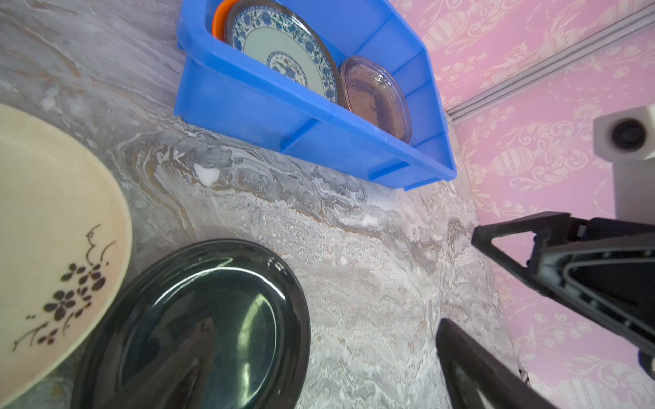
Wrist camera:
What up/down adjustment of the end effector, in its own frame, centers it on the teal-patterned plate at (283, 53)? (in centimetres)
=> 11.1 up
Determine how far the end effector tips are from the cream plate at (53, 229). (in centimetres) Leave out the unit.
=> 17.0
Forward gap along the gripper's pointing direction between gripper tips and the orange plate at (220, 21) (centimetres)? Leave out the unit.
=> 19.2
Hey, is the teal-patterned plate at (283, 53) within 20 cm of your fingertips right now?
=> no
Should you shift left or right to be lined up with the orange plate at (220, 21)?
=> left
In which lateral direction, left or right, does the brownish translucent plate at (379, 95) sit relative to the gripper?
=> right
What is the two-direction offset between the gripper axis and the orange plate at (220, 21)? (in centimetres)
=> 9.5 left and 13.0 up
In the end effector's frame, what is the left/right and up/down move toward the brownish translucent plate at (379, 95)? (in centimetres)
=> 9.5 right and 6.1 up
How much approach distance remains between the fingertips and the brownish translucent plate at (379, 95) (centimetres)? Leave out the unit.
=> 37.2
